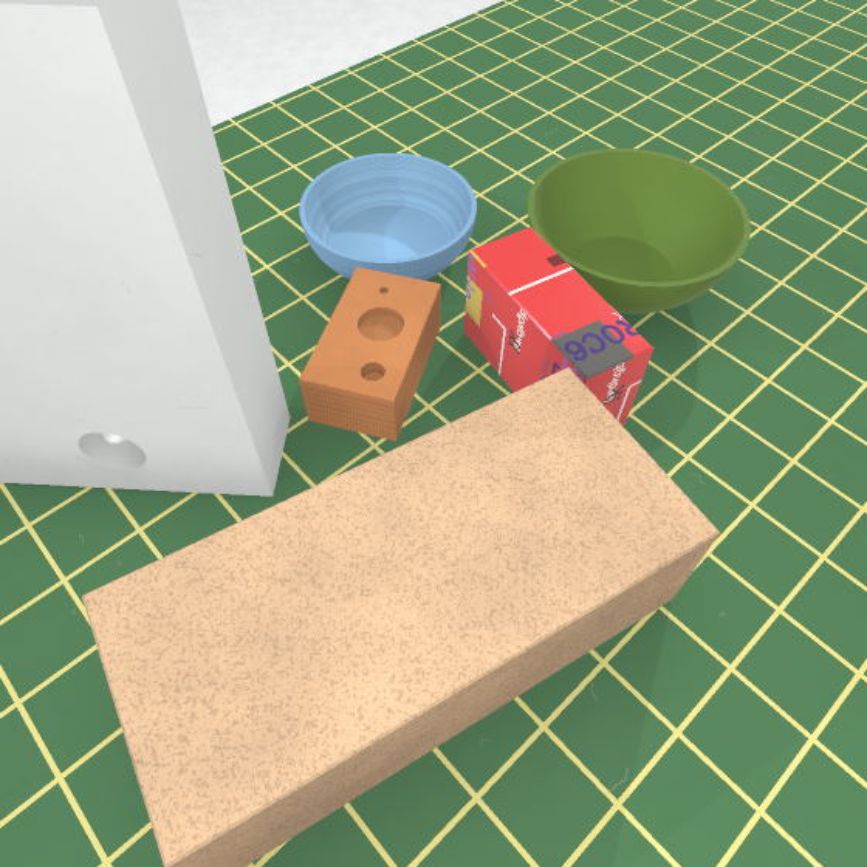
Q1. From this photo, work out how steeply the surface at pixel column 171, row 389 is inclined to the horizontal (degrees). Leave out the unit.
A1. 90

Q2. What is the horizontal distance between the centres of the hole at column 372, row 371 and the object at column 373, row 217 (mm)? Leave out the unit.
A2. 119

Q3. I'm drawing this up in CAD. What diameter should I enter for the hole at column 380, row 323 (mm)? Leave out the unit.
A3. 22

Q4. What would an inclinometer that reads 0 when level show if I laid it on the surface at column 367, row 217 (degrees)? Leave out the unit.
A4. 1

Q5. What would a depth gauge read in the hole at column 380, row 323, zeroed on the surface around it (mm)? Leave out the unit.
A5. 5

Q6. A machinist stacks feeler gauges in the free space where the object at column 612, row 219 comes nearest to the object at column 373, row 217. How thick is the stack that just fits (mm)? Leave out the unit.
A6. 28

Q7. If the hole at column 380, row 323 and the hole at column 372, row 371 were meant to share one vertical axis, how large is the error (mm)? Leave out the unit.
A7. 29

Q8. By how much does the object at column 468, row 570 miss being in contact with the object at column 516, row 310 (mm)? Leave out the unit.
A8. 4

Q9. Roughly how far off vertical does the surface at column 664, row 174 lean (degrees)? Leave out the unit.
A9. 15

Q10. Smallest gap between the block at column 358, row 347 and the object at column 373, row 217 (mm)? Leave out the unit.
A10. 5

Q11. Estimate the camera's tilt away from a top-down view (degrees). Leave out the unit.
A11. 36

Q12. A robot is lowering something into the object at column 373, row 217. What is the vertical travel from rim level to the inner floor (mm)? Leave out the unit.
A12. 26

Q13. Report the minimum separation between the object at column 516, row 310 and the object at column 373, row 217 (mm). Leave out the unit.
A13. 30

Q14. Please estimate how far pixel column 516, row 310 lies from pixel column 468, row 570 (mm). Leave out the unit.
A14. 127

